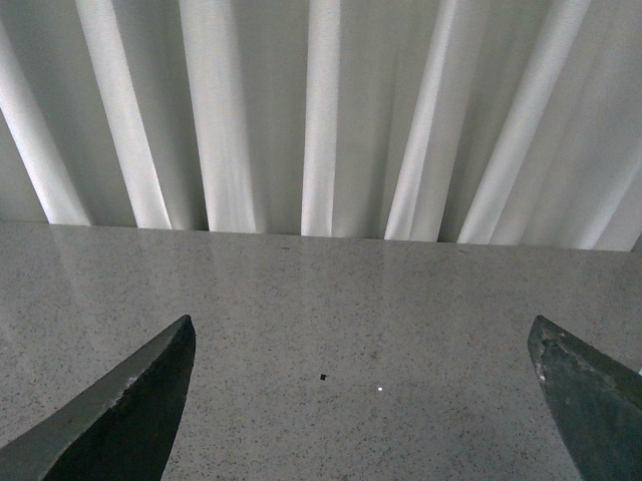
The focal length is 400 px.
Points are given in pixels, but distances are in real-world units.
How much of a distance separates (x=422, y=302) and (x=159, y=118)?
0.45m

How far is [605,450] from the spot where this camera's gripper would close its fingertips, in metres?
0.06

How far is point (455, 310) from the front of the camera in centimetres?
51.8

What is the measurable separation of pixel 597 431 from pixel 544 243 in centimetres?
68.2

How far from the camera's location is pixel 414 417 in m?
0.38

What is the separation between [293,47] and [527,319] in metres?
0.47

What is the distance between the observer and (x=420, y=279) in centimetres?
57.5

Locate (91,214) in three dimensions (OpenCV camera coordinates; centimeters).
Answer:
(-39.8, -5.5, 68.9)

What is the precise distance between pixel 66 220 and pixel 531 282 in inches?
29.54

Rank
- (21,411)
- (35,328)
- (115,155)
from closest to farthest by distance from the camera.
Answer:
(21,411) < (35,328) < (115,155)

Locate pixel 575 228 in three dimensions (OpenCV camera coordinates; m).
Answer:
(0.420, -0.029, 0.656)

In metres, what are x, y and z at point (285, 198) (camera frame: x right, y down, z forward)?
(-0.059, -0.079, 0.664)

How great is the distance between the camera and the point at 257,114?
0.56 meters

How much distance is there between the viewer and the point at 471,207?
0.63 metres

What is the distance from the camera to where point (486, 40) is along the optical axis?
496 millimetres

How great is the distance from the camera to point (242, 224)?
66.3 cm

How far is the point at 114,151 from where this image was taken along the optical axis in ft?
2.02

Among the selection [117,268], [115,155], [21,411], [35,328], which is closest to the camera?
[21,411]

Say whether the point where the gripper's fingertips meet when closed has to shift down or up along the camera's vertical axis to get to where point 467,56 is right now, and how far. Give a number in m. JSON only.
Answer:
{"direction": "up", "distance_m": 0.256}

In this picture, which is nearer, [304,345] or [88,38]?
[304,345]

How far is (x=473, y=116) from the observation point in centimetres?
56.2

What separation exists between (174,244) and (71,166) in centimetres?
20.5

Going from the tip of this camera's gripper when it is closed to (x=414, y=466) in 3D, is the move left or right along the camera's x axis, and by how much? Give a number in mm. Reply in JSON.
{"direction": "right", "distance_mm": 72}

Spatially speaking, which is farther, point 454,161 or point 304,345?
point 454,161

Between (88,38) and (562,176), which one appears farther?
(562,176)

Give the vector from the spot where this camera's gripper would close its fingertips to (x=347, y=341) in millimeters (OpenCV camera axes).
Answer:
(22, 89, 363)

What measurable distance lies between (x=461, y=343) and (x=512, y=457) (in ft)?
0.45
